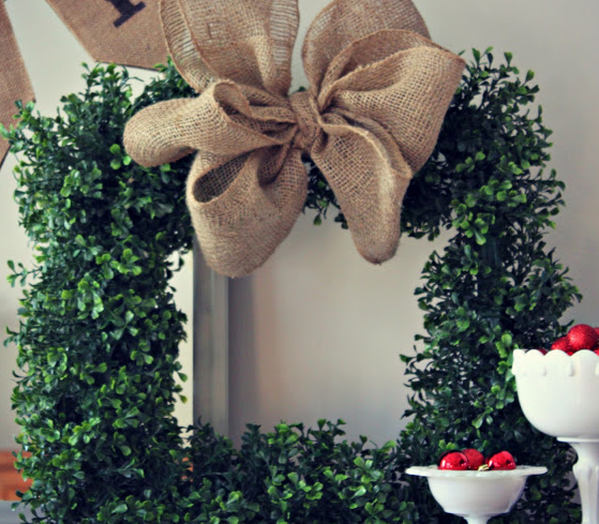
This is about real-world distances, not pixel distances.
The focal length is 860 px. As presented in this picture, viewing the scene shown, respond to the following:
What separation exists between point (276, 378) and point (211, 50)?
45 cm

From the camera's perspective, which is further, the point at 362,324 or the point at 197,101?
the point at 362,324

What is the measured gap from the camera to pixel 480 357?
1025 millimetres

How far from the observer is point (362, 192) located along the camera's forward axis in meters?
1.00

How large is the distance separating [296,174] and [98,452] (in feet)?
1.30

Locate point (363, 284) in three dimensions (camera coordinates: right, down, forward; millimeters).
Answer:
(89, 31, 1183)

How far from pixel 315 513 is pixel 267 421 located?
19 cm

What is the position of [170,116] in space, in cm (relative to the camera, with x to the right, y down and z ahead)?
(-14, -16, 97)

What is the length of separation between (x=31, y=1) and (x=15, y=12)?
1.1 inches

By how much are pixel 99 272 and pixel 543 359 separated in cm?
52

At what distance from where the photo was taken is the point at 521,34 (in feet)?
3.97

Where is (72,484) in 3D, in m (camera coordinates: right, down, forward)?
(-0.26, 0.26, 0.98)

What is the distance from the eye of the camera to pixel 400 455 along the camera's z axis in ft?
3.34

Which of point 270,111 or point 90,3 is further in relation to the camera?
point 90,3

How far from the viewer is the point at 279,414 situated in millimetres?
1161

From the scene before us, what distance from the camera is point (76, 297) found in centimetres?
101

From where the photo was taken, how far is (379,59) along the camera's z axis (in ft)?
3.40

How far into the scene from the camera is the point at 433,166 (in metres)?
1.06

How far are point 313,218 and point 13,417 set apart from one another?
1.59 feet

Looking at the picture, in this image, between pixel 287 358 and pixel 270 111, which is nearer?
pixel 270 111

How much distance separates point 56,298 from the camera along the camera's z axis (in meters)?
1.01
